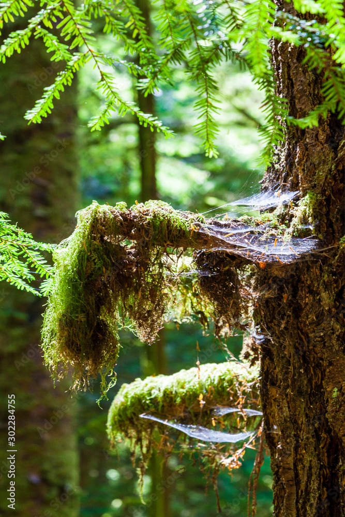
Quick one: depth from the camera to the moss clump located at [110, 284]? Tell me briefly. It's roughly 0.889 metres from the lens.
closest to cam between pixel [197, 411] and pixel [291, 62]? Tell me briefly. I'd say pixel [291, 62].
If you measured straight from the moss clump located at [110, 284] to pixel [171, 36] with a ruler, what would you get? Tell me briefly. Around 0.384 metres, point to point.
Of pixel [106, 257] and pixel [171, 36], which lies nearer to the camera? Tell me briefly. Should be pixel [171, 36].
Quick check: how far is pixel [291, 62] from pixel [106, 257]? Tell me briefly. The distance is about 0.463 metres.
